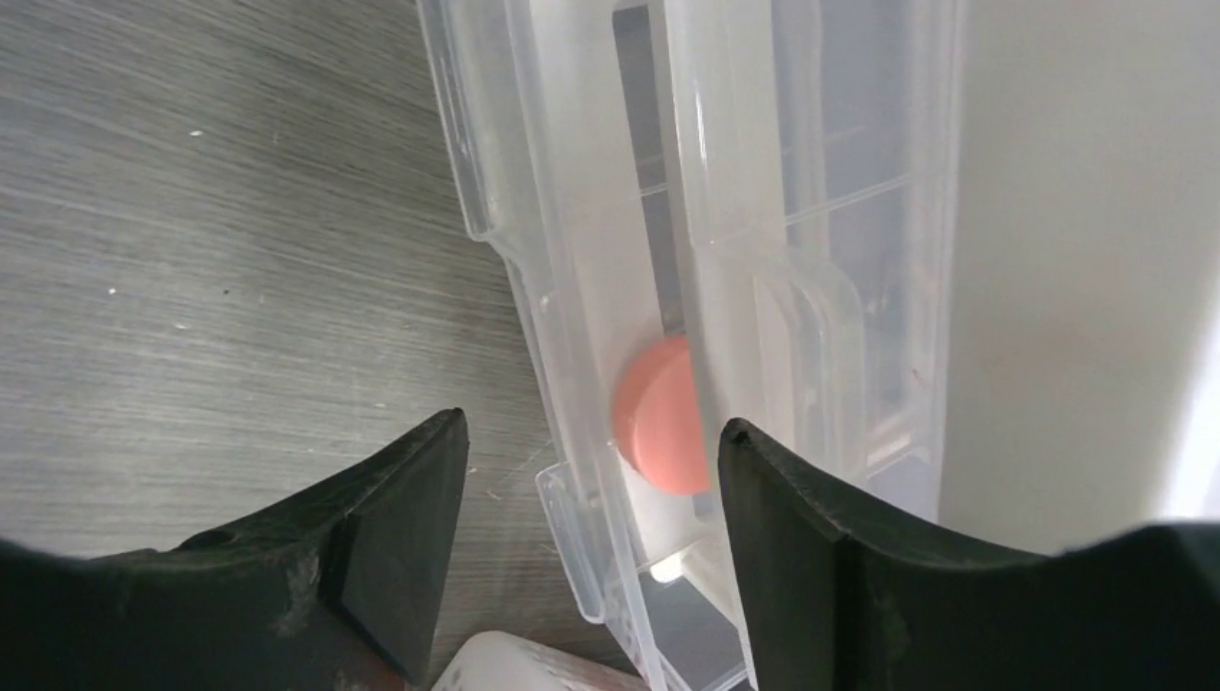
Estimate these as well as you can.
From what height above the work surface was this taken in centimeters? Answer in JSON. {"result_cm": 24.6}
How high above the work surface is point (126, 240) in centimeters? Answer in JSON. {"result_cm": 0.0}
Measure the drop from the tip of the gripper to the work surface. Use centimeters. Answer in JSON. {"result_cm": 12.5}
